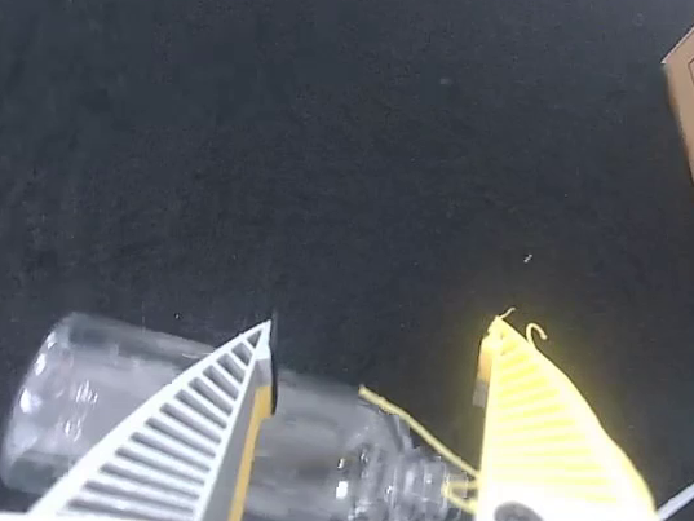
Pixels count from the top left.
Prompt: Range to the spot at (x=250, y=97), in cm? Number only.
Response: 24.0

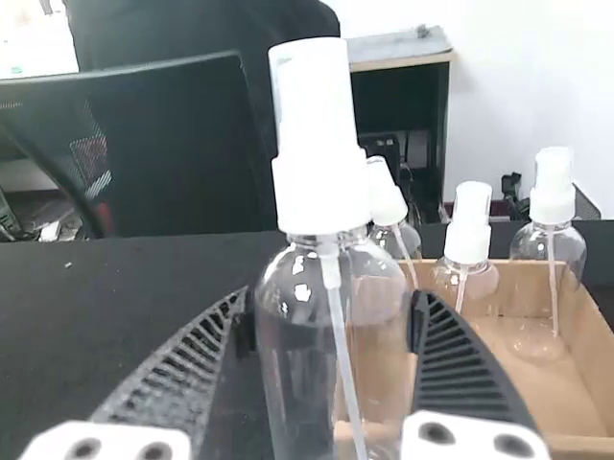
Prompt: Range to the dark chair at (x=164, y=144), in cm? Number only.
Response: 68.0

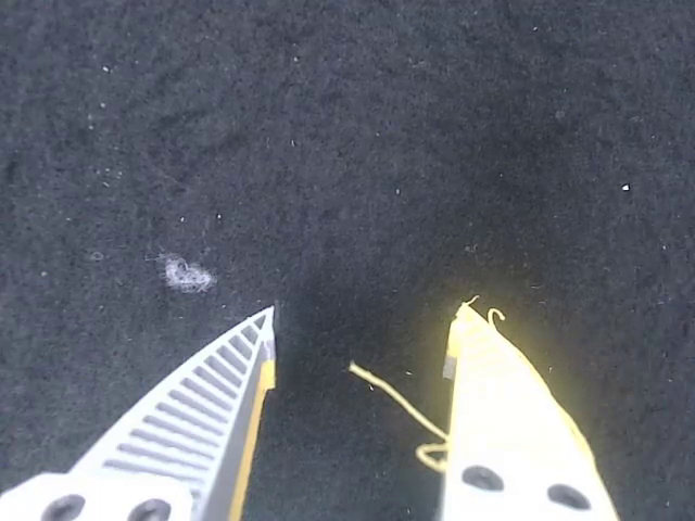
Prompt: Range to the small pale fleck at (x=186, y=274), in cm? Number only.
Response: 14.2

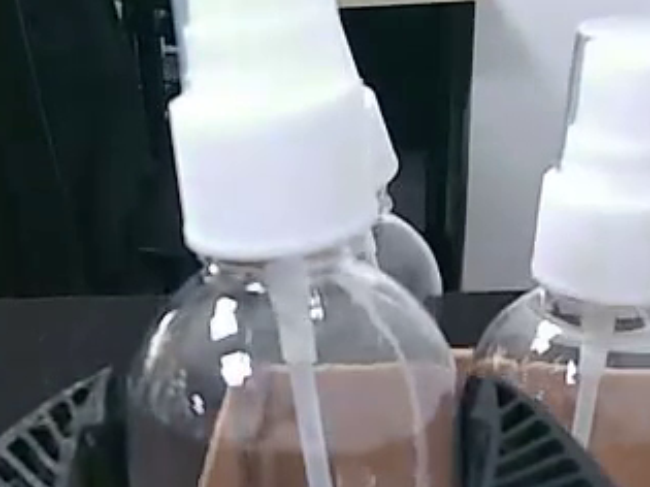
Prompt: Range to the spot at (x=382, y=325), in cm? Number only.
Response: 12.2

